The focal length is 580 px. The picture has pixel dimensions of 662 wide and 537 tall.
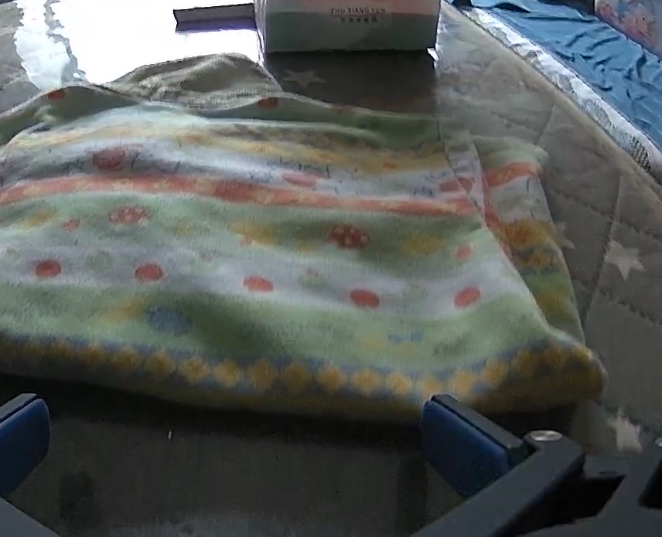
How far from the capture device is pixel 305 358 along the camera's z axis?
0.540ft

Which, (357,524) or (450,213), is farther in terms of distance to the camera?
(450,213)

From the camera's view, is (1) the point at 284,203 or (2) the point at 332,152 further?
(2) the point at 332,152

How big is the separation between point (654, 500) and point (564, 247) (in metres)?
0.175

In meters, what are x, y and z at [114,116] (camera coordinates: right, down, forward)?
(-0.100, -0.072, 0.249)

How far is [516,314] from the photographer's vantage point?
0.172 metres

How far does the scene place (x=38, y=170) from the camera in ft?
0.707

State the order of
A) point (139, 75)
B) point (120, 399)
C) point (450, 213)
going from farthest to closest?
point (139, 75)
point (450, 213)
point (120, 399)

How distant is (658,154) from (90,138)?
1003 mm

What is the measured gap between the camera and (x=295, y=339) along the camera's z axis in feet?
0.552

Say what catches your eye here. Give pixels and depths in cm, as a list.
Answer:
- folded patterned garment (189, 260): 18.3 cm
- round table (645, 314): 21.2 cm
- tissue box (347, 5): 34.0 cm

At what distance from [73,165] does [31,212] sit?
0.030m

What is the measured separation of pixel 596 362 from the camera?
0.160 m

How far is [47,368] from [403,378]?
108 mm

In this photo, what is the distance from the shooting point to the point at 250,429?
6.54 inches

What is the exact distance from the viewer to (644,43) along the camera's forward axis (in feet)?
4.238

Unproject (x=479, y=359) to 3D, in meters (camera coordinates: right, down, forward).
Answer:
(0.045, 0.027, 0.168)

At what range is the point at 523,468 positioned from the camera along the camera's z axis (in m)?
0.083
